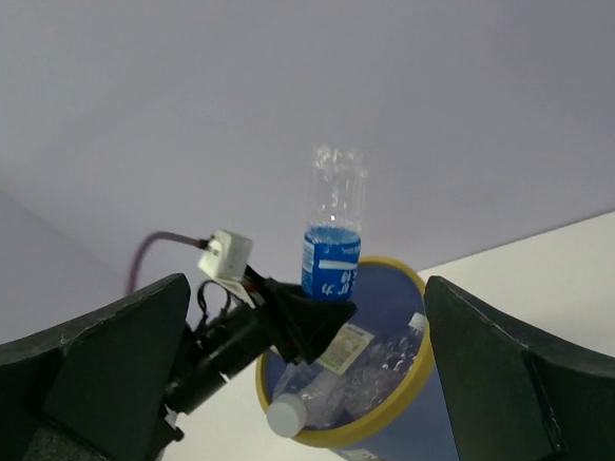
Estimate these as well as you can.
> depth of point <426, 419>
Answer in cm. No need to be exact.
Around 44 cm
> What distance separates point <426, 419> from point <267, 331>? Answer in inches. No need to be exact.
Around 8 in
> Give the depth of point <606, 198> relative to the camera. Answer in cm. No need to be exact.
Around 68 cm
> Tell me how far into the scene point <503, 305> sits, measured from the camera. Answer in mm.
Around 701 mm
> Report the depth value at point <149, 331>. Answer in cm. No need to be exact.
Around 12 cm
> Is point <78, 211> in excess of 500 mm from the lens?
Yes
